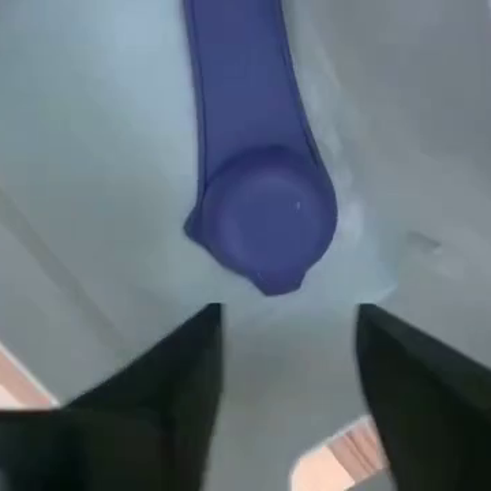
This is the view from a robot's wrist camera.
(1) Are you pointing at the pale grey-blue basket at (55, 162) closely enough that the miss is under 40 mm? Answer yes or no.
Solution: No
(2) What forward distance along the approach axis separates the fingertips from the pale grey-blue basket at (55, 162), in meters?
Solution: 0.062 m
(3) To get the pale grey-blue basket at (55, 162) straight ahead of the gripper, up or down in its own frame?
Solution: Up
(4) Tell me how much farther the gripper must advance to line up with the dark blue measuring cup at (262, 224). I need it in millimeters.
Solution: 55 mm
